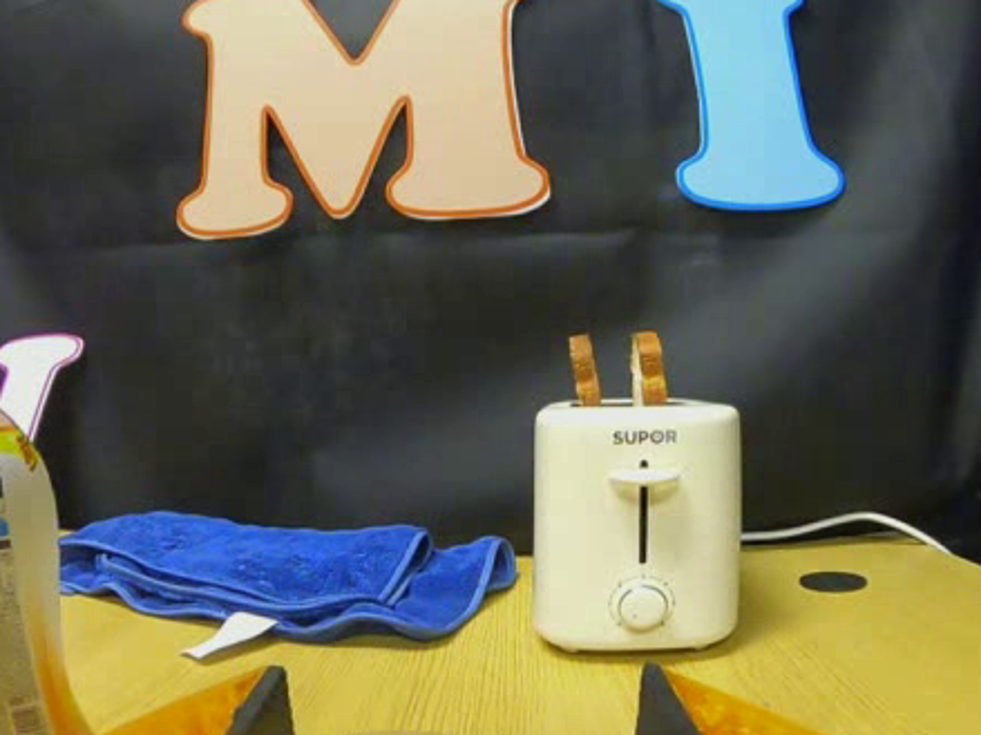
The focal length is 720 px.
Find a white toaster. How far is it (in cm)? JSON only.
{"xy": [631, 564], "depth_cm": 40.3}
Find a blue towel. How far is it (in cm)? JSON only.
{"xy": [184, 564], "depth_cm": 55.4}
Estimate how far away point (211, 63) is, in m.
0.73
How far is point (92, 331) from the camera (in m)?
0.76
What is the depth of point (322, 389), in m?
0.74
